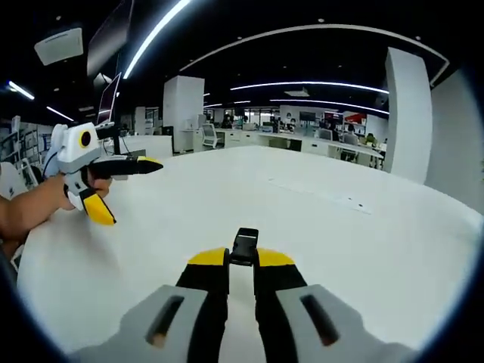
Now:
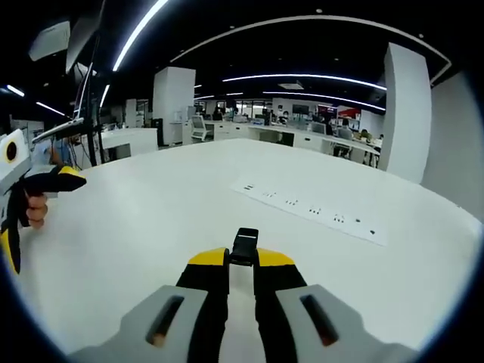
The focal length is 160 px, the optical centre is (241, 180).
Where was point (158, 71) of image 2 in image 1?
[167, 80]
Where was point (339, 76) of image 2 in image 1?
[344, 82]
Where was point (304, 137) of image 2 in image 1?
[311, 143]
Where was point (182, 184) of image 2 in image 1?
[218, 179]
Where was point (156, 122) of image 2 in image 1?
[167, 129]
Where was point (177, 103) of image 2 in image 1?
[187, 112]
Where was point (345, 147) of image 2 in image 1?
[351, 153]
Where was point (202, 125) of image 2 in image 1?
[213, 132]
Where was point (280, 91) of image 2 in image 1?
[287, 98]
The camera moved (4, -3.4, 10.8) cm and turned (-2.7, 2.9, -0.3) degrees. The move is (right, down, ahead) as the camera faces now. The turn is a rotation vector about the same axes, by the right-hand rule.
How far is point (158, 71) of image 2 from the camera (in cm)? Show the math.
Same point in image 1: (167, 80)
Lens distortion: too large to triangulate
Depth ~ 383.3 cm
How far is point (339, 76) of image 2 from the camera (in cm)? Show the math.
Same point in image 1: (344, 82)
Lens distortion: too large to triangulate
Depth ~ 303.5 cm
